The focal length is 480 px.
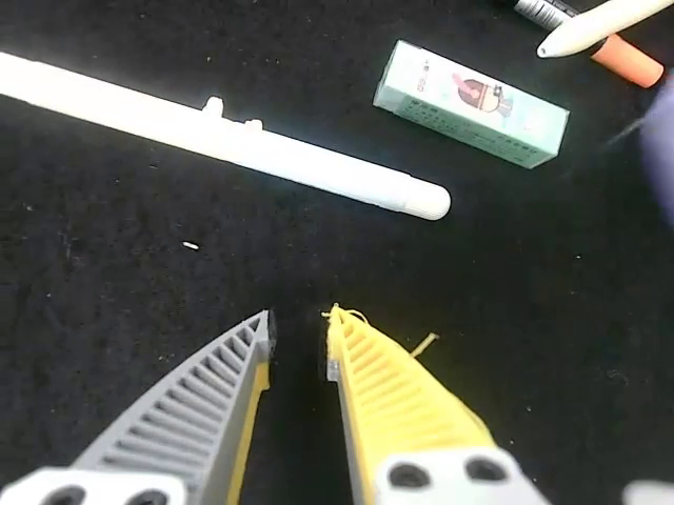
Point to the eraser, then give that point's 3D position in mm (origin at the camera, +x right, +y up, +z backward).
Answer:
[472, 102], at (45, 44, -148)

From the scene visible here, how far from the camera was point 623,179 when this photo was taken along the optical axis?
0.165 metres

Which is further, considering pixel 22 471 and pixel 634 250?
pixel 634 250

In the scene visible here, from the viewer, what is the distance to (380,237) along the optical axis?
14.9 cm

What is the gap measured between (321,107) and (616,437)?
139 mm

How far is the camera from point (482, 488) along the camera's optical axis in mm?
70

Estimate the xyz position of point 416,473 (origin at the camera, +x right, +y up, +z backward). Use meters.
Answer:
(0.014, -0.035, -0.074)

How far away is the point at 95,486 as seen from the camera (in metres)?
0.068

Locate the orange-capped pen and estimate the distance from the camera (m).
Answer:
(629,61), 0.168 m

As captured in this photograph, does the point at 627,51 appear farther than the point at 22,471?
Yes

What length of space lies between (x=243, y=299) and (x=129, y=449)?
6.3 cm

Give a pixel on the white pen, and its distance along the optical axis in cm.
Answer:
(221, 141), 13.9 cm

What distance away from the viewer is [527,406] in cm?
14.6

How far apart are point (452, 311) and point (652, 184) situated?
0.087m

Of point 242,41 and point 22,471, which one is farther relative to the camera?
point 242,41

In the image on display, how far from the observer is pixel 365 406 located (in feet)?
0.310

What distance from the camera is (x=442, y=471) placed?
0.072m

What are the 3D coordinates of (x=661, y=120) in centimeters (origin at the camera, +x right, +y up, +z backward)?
(12.1, 4.5, -17.2)

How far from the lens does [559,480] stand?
0.472 ft

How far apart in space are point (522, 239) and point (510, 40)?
0.071 meters
